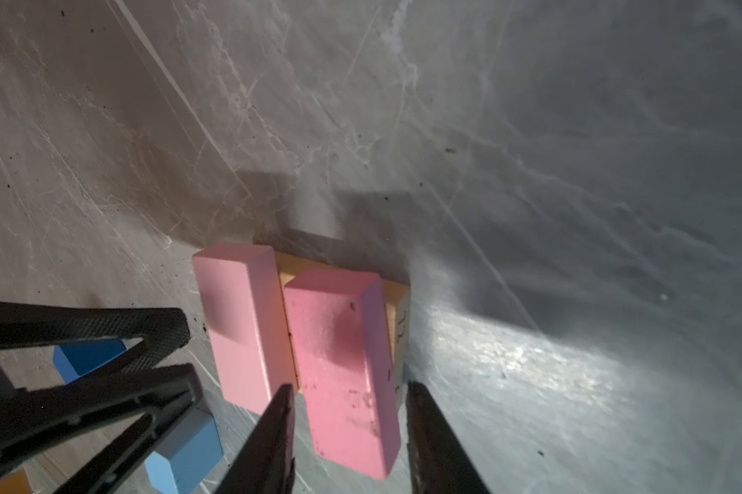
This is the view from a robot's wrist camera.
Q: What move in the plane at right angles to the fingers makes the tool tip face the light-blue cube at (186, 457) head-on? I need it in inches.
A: Centering the claw on the light-blue cube at (186, 457) means moving it 3.6 inches left and 4.6 inches down.
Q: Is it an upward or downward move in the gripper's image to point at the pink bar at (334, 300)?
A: To point right at the pink bar at (334, 300), the image-frame shift for the gripper is up.
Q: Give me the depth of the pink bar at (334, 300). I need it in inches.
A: Relative to the camera, the pink bar at (334, 300) sits at a depth of 3.9 inches.
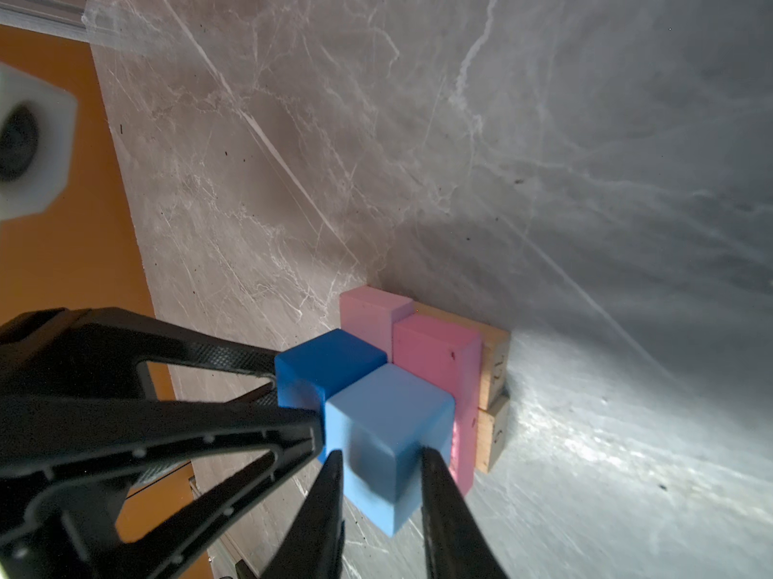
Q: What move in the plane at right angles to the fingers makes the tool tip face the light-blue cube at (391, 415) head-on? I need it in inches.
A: Centering the claw on the light-blue cube at (391, 415) means moving it 0.1 inches right and 0.5 inches up.
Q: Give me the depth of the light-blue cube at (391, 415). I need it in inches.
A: Relative to the camera, the light-blue cube at (391, 415) sits at a depth of 3.8 inches.
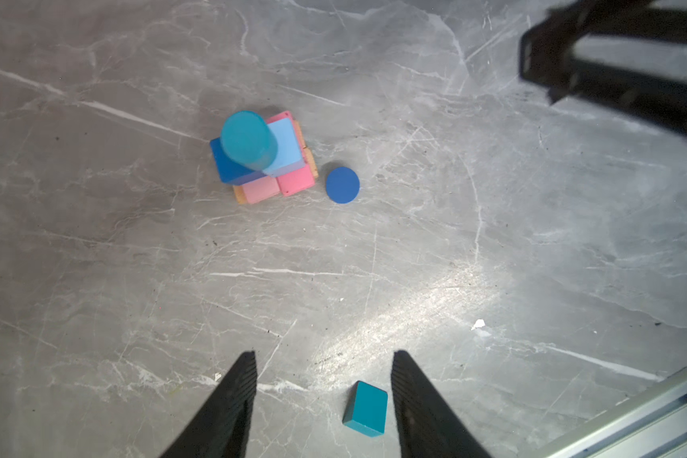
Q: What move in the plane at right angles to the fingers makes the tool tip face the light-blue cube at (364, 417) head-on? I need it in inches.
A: Centering the claw on the light-blue cube at (364, 417) means moving it 1.5 inches right and 6.6 inches down.
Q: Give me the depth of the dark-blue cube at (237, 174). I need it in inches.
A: Relative to the camera, the dark-blue cube at (237, 174) sits at a depth of 7.5 inches.
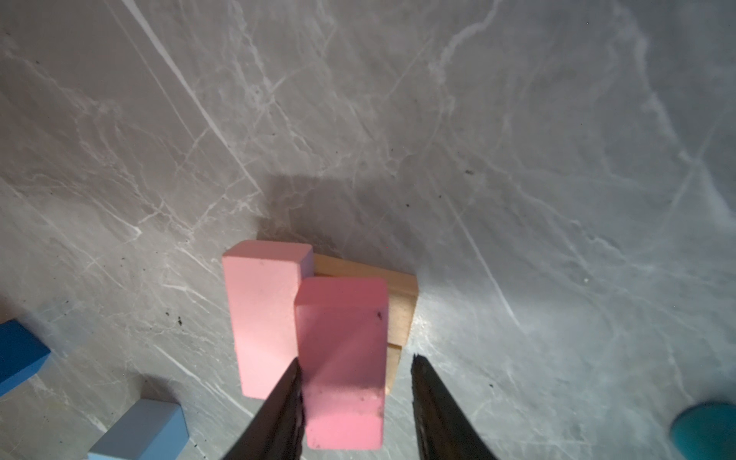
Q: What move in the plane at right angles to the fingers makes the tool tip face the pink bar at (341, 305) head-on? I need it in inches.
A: Centering the claw on the pink bar at (341, 305) means moving it 0.2 inches left and 1.3 inches up.
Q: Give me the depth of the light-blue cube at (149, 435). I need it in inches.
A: Relative to the camera, the light-blue cube at (149, 435) sits at a depth of 5.7 inches.
